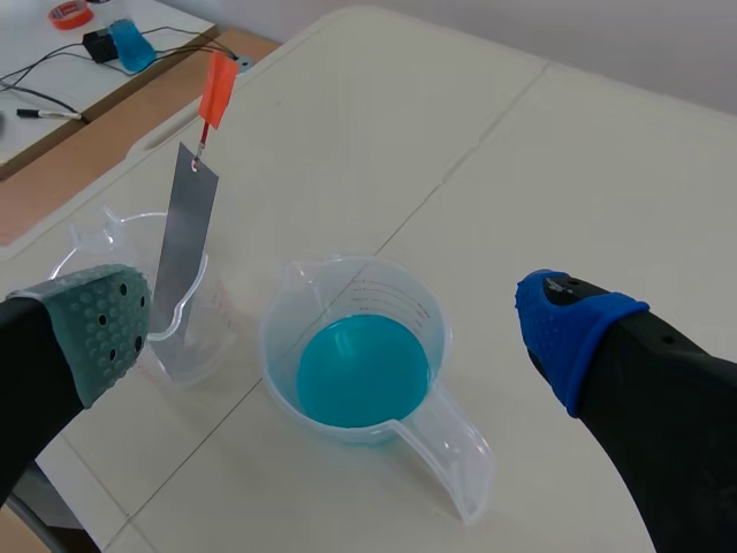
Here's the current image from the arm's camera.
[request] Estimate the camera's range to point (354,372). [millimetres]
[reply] Roughly 273 mm from the viewpoint.
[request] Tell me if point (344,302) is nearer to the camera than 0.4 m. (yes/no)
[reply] yes
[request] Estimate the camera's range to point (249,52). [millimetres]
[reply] The camera is 909 mm from point (249,52).
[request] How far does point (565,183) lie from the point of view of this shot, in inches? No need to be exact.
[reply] Close to 15 in.
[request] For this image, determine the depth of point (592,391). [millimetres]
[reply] Estimated at 90 mm.
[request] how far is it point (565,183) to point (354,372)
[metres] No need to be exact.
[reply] Just about 0.24 m.
